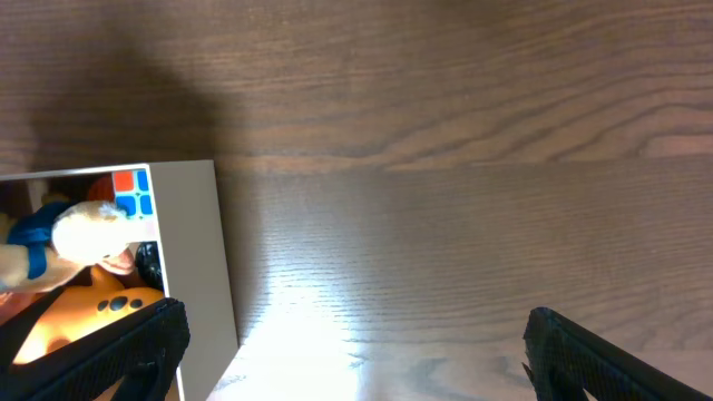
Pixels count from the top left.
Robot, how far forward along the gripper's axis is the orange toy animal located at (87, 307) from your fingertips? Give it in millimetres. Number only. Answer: 155
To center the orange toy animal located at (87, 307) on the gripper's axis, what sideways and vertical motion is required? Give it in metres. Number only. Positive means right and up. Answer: (-0.218, -0.131)
